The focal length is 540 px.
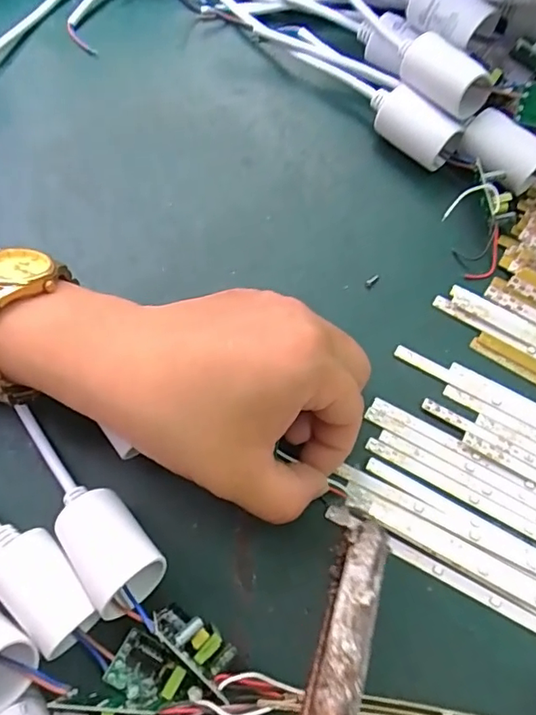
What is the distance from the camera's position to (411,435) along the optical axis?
0.25 metres

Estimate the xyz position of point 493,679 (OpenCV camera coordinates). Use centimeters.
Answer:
(8.7, 12.5, 21.0)

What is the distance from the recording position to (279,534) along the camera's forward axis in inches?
9.25

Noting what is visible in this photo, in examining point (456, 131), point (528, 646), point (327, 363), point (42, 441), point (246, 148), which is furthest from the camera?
point (246, 148)

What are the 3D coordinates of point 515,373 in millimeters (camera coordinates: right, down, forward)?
(118, 8, 259)

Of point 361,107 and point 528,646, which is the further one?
point 361,107

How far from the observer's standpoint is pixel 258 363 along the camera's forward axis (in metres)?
0.18

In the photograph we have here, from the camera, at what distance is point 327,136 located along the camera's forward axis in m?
0.31

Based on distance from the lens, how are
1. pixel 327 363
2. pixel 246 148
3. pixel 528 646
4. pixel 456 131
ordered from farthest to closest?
pixel 246 148
pixel 456 131
pixel 528 646
pixel 327 363

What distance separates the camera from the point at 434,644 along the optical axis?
0.708 feet

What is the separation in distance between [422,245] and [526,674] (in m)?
0.20

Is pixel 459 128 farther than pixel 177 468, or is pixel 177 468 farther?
pixel 459 128

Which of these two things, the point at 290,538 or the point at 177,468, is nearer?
the point at 177,468

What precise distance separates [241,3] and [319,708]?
0.38 meters

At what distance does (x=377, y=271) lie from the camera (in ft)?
0.92

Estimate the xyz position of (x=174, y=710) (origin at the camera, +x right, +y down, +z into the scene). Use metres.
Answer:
(-0.033, 0.126, 0.193)

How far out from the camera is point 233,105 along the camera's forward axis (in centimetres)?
32.6

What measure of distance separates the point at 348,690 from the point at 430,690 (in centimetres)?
7.7

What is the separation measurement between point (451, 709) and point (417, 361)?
14.2 centimetres

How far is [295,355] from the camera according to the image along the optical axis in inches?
7.36

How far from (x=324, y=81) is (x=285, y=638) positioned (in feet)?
1.00

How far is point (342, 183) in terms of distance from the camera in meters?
0.30

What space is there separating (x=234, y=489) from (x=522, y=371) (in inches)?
6.00
